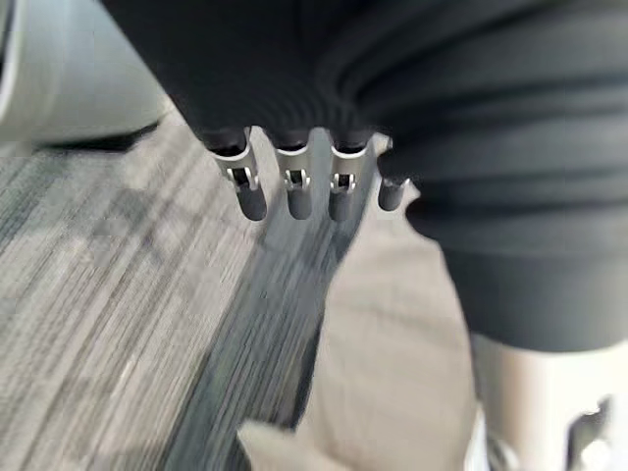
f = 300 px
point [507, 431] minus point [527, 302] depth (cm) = 2.8
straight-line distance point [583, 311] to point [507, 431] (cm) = 5.3
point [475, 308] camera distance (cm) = 7.3
